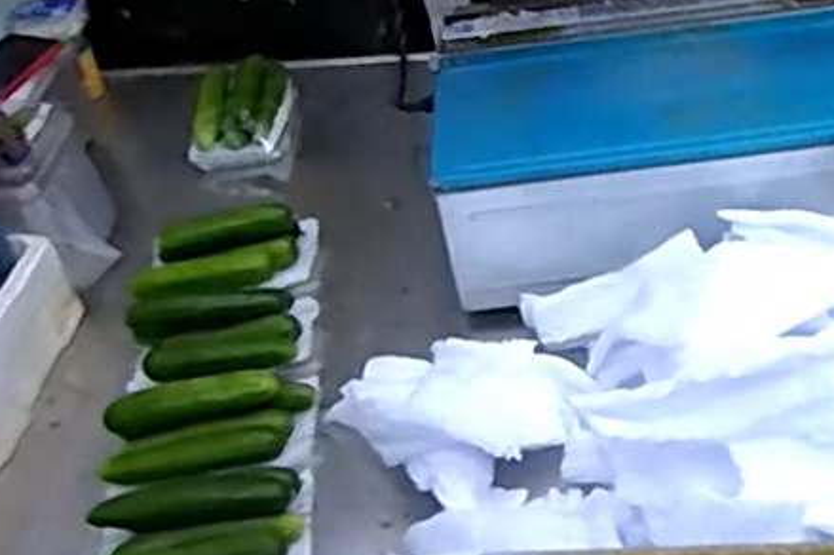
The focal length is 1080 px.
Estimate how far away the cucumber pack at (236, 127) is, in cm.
126.8
